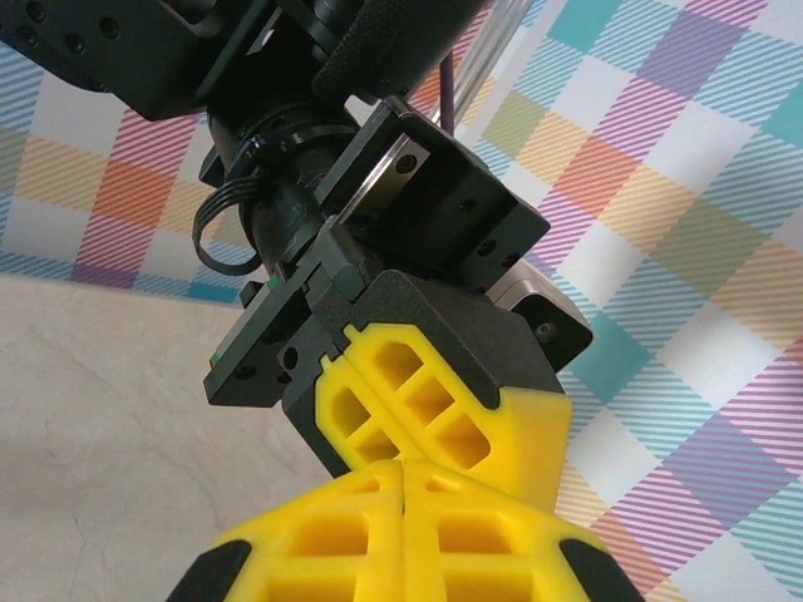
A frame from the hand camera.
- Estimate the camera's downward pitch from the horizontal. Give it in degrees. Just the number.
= 22
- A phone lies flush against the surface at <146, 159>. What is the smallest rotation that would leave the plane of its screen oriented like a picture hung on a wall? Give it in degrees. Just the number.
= 0
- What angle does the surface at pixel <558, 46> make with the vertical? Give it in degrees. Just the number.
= 1
